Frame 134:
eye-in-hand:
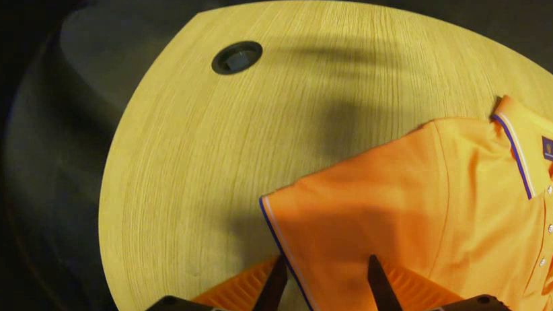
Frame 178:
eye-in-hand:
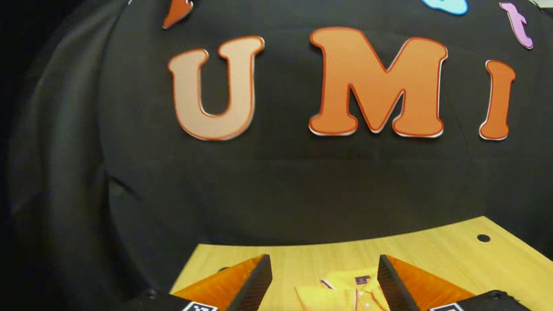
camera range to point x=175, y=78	21 in.
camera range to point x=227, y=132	22 in.
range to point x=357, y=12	17 in.
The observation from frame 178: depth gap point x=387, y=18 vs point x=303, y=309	3 in.
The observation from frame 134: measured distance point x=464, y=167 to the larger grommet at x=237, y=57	10 in.
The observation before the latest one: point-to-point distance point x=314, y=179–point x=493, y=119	8 in.
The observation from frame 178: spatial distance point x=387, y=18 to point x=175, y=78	24 in.
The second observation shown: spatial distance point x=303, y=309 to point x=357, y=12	33 in.
